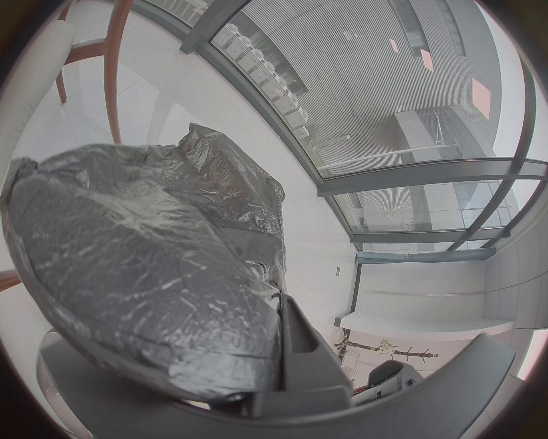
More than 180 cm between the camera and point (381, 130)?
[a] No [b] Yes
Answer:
a
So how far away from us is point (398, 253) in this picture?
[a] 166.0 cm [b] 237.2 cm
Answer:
b
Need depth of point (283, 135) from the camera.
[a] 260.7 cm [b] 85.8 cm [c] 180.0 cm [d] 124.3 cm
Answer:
b
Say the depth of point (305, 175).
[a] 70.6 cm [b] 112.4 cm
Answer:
b
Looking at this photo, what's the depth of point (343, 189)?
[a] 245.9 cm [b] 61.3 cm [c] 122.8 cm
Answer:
c
